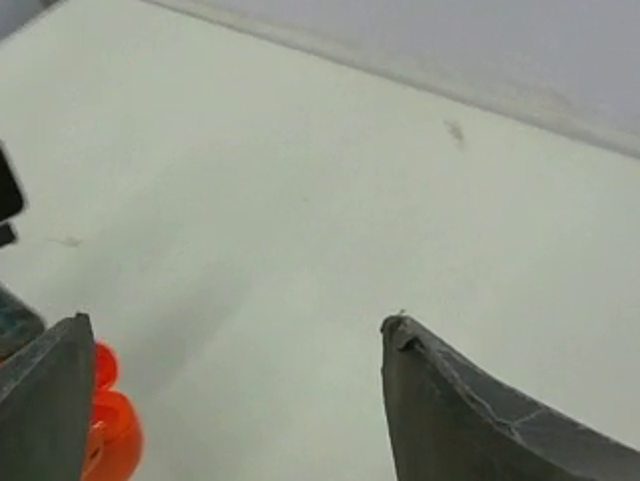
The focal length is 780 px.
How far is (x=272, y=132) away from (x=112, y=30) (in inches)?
8.88

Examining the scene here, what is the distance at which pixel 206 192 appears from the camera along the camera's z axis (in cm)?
55.8

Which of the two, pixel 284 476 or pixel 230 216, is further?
pixel 230 216

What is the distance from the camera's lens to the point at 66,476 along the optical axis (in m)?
0.121

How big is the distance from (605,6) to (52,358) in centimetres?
47.2

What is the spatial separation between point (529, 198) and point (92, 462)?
14.97 inches

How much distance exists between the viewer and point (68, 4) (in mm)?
753

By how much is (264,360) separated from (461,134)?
230mm

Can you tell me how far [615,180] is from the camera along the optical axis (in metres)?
0.532

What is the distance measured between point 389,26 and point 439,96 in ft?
0.222

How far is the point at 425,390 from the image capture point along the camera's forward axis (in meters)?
0.116

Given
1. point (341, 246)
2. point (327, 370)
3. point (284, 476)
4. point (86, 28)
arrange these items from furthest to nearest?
point (86, 28) > point (341, 246) > point (327, 370) > point (284, 476)

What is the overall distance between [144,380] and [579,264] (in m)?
0.272

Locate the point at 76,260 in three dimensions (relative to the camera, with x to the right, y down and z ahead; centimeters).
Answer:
(-16.8, 1.4, 52.4)

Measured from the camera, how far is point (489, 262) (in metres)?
0.496

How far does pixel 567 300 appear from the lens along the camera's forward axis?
0.472 m

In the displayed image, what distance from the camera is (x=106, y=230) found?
0.541m

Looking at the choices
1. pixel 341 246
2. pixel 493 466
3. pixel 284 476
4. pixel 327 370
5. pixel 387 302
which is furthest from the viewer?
pixel 341 246

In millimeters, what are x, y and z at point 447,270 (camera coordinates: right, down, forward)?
(78, 19, 494)

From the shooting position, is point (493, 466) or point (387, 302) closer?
point (493, 466)

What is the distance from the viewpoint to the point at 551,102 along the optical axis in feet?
1.879

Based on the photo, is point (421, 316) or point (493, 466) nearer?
point (493, 466)

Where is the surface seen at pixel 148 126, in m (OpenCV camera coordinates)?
(-0.138, -0.091, 0.613)
